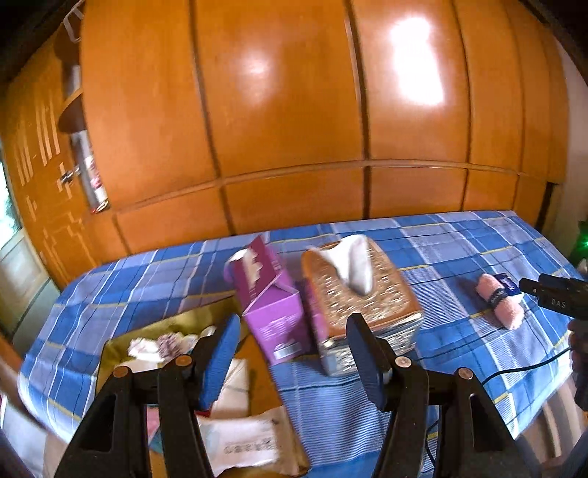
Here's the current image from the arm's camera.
What's the z-distance of the point at column 258, row 238 from the camera? Roughly is fine. Write numbers in words. twenty-eight centimetres
Estimate how far from the lens the point at column 370, row 303 is. Roughly is fine. Write numbers in words. twenty-three centimetres
Give me the depth of the point at column 454, row 159. Roughly is fine. Write numbers in words. fifty-two centimetres
Estimate how far from the lens the point at column 401, row 166 is. Roughly is fine. Write numbers in words. fifty-four centimetres
